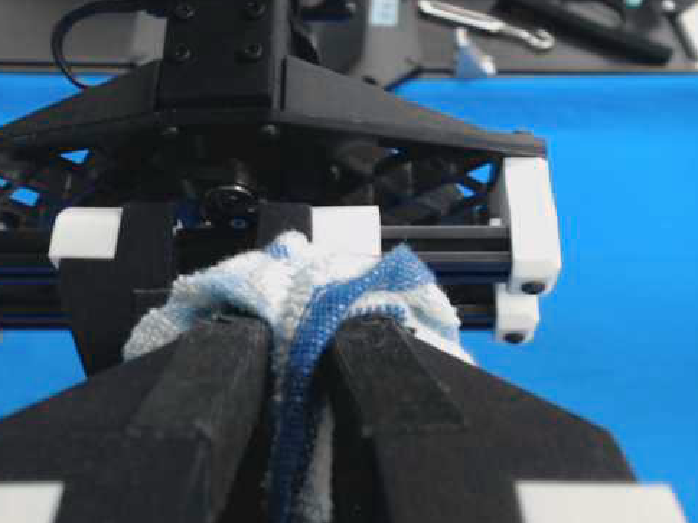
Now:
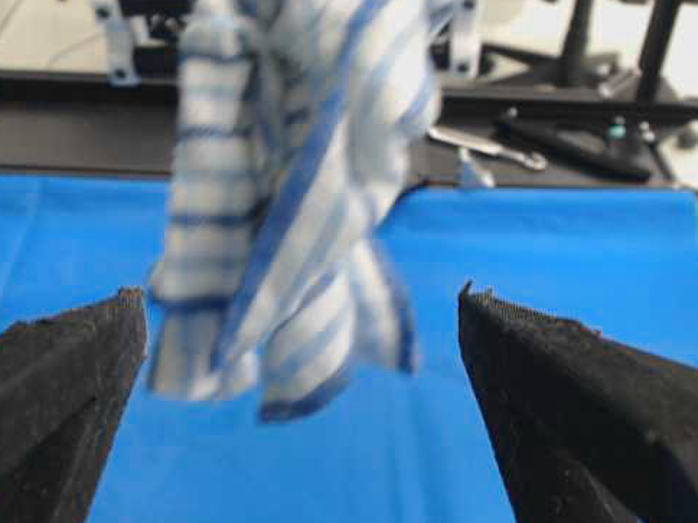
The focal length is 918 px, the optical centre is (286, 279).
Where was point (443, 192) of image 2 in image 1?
[438, 81]
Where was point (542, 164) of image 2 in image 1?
[550, 43]
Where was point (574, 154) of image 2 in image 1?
[585, 30]
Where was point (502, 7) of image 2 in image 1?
out of view
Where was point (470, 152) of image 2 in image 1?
[468, 30]
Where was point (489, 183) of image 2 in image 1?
[490, 70]
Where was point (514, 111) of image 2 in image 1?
out of view
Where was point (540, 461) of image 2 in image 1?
on the gripper
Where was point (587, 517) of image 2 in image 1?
on the gripper
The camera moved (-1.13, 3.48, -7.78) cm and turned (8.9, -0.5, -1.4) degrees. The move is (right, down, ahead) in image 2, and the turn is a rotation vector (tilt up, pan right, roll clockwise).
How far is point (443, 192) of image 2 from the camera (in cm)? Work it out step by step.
In image 1: (438, 81)
Lens distortion: small
Corrected for the turn = (438, 81) rotated by (-8.9, 0.5, 1.4) degrees = (446, 230)
Parallax in y = 230 - 192 = 38 px
Pixels from centre = 230 - 279 = -49 px
Depth = (focal length * move down - pixels from centre * move ahead) / parallax = (918 * 3.48 - (-49) * (-7.78)) / 38 = (3194.64 - 381.22) / 38 = 2813.42 / 38 = 74.0 cm
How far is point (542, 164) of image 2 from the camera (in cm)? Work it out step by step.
In image 1: (550, 43)
Lens distortion: small
Corrected for the turn = (550, 43) rotated by (-8.9, 0.5, 1.4) degrees = (555, 196)
Parallax in y = 196 - 164 = 32 px
Pixels from centre = 196 - 279 = -83 px
Depth = (focal length * move down - pixels from centre * move ahead) / parallax = (918 * 3.48 - (-83) * (-7.78)) / 32 = (3194.64 - 645.74) / 32 = 2548.9 / 32 = 79.7 cm
